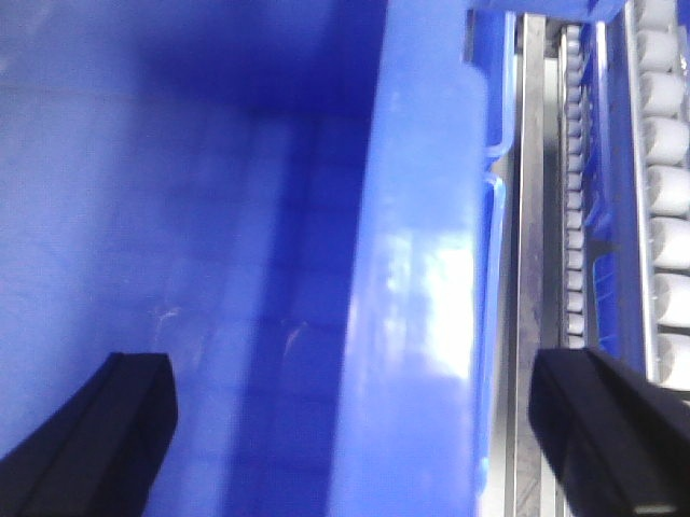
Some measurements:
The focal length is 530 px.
Relative to the camera, the spot at pixel (633, 283) sits at a depth of 12.4 inches.
The distance between the lens and the spot at pixel (217, 130) is 11.4 inches.
Comparing the spot at pixel (112, 223) with the spot at pixel (392, 122), the object at greater depth is the spot at pixel (112, 223).
The 3D distance between the spot at pixel (45, 79) and the spot at pixel (112, 223) comes to 4.4 inches.
Taking depth into account, the spot at pixel (633, 283) and the spot at pixel (217, 130) are 9.9 inches apart.
